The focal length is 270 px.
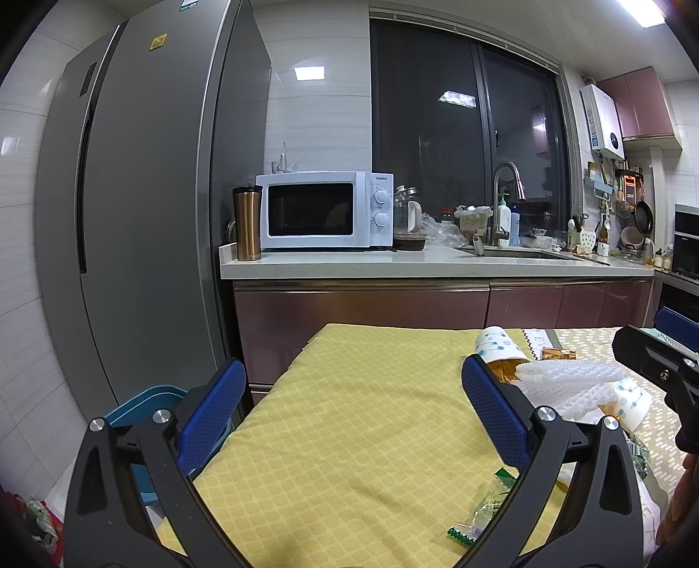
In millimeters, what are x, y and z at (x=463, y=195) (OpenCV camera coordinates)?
(606, -469, 1322)

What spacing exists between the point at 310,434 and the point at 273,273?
1.631 ft

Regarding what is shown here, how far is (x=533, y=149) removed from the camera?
1311 millimetres

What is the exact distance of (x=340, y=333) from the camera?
0.449m

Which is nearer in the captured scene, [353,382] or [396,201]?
[353,382]

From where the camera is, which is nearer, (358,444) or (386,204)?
(358,444)

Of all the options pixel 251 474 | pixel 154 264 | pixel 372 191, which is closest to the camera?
pixel 251 474

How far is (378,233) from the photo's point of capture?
0.867 metres

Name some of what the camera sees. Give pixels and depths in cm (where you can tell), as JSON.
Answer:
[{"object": "kitchen counter", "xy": [437, 262], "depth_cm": 68.8}, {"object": "cup", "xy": [498, 345], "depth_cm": 29.9}, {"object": "green wrapper", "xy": [481, 511]}, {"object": "blue bin", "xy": [136, 415]}, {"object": "grey fridge", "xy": [131, 197], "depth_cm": 50.0}, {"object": "microwave", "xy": [323, 210], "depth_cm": 83.7}]

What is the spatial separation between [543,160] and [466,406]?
1864mm

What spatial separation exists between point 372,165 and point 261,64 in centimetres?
71.1

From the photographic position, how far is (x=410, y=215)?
107.8 centimetres

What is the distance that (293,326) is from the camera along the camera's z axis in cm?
70.3

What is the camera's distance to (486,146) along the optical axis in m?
1.263

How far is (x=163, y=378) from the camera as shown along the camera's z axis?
2.044 ft

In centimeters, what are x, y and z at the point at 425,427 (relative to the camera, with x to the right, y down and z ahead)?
(7.3, 14.4, 23.3)

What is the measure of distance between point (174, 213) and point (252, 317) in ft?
1.131

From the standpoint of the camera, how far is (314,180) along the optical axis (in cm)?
80.0
